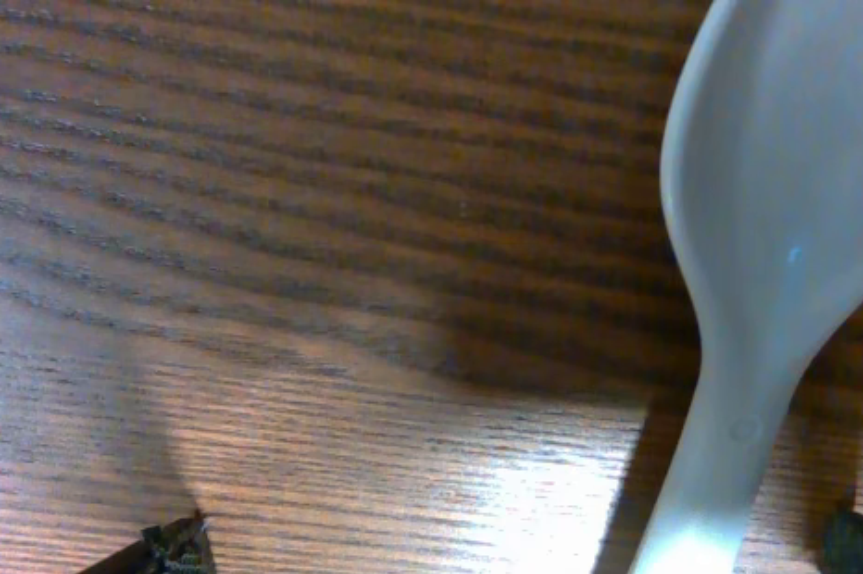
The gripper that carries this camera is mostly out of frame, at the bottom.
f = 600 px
### Tell me the horizontal and vertical moves to align the end effector with the white spoon. Give it in cm. Roughly is fine.
Right by 4 cm, up by 7 cm.

### I'd like the distance from the camera to the white spoon. Give it in cm. Roughly is fine.
About 6 cm.

